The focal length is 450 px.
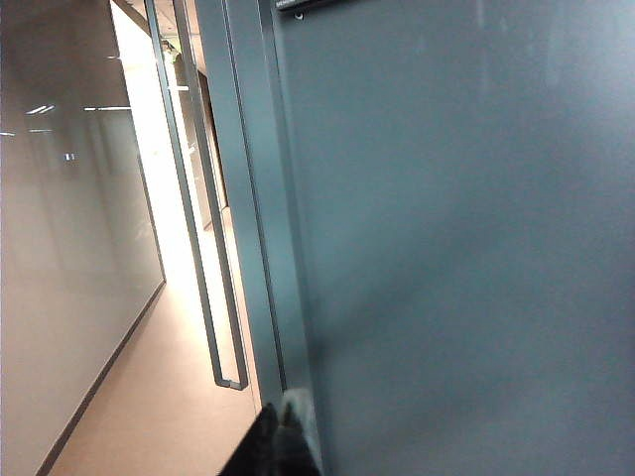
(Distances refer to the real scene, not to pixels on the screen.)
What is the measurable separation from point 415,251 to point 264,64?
15.1 cm

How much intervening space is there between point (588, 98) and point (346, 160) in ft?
0.431

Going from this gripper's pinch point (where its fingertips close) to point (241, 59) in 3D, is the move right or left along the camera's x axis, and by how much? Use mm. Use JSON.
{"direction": "left", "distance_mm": 44}

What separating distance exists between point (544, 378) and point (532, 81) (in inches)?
6.63

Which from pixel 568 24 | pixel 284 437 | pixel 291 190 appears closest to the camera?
pixel 284 437

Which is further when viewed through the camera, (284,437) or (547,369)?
(547,369)

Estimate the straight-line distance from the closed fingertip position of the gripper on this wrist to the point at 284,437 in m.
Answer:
0.014

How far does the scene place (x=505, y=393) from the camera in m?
0.280

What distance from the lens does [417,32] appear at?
0.812 ft

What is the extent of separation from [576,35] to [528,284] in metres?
0.130

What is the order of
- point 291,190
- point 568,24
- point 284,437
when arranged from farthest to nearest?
point 291,190 > point 568,24 > point 284,437

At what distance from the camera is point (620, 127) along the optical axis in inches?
8.63

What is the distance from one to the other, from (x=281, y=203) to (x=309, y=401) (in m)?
0.153

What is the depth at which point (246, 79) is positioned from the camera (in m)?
0.294

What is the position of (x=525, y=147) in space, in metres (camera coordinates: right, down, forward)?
(0.107, -0.047, 0.239)

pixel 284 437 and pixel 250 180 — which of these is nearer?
pixel 284 437

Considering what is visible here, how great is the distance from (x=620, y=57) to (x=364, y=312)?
199mm

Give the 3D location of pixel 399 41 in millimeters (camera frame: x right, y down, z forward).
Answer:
(42, -109, 253)

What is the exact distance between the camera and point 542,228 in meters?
0.248

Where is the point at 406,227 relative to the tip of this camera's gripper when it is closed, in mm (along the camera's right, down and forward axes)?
(60, -43, 182)

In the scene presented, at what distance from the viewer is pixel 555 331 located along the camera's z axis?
259 mm

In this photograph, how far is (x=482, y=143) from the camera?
24.9cm

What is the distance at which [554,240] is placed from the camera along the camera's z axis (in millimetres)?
247

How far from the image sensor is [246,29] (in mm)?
286

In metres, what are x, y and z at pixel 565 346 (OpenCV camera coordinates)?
(0.138, 0.063, 0.259)

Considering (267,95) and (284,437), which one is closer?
(284,437)

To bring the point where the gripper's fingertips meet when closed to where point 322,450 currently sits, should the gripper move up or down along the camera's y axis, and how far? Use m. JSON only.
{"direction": "down", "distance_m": 0.129}
